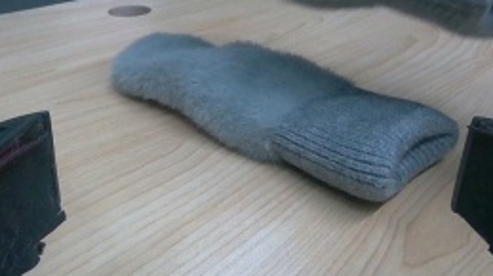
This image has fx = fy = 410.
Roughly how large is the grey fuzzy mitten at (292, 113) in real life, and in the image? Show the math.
Physical span ~ 21.3 cm
Edges: (122, 52), (430, 164)
Apparent span = sqrt((430 - 122)**2 + (164 - 52)**2) = 328 px
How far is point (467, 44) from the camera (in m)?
0.398
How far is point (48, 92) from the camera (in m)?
0.297
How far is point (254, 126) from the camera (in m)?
0.227
